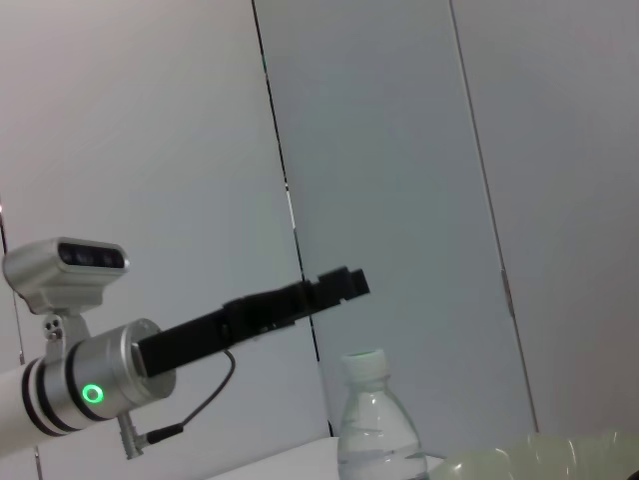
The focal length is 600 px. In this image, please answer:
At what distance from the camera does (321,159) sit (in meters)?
0.880

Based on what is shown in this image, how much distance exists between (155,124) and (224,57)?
165 millimetres

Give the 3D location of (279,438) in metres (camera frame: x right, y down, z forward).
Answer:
(-0.070, 0.290, 0.894)

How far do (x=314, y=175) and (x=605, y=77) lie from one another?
0.468 metres

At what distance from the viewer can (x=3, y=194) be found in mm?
759

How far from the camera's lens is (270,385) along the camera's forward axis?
90.1cm

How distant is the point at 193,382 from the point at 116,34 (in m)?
0.503

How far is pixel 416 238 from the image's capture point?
727 millimetres

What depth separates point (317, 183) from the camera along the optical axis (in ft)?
2.953

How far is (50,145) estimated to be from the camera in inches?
31.32

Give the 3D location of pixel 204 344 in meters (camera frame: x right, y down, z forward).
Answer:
(-0.068, 0.058, 0.339)

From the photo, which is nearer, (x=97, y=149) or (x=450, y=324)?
(x=450, y=324)

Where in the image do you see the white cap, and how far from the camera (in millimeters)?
(364,366), 407 millimeters

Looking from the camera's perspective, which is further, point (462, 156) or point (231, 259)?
point (231, 259)

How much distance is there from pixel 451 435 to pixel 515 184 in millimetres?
309

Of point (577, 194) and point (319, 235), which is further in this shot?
point (319, 235)

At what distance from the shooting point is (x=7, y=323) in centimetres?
73.9

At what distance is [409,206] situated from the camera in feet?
2.399
